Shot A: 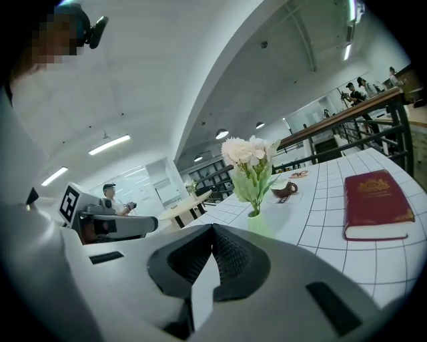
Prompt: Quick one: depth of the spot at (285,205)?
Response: 0.34m

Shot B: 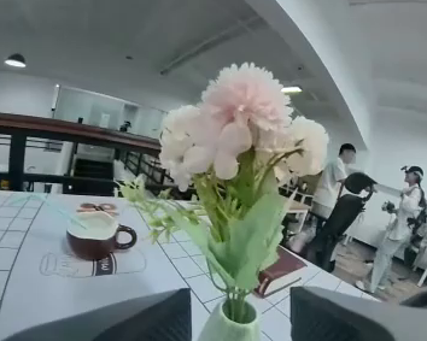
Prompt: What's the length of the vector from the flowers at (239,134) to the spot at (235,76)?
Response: 0.04m

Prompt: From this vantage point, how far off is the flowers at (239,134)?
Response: 0.11m

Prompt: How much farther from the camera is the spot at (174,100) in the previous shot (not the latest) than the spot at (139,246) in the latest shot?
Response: 1.52m

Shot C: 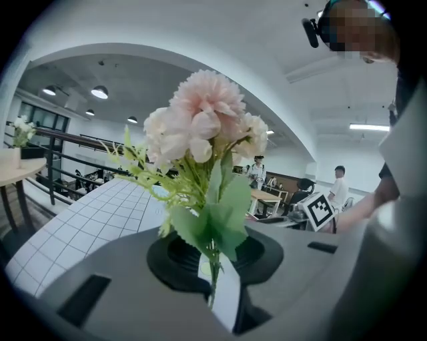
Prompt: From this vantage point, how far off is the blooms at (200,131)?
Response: 0.08m

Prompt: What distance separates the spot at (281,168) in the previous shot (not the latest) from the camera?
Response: 0.12m

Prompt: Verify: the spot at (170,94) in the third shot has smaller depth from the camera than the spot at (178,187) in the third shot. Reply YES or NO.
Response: NO

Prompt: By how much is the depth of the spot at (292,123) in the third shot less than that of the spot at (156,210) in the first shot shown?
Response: 1.32m

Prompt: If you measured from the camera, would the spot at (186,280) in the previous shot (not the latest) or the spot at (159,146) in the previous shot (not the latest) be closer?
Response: the spot at (186,280) in the previous shot (not the latest)

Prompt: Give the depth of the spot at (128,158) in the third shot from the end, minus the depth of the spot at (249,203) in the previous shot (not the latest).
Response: 2.75m

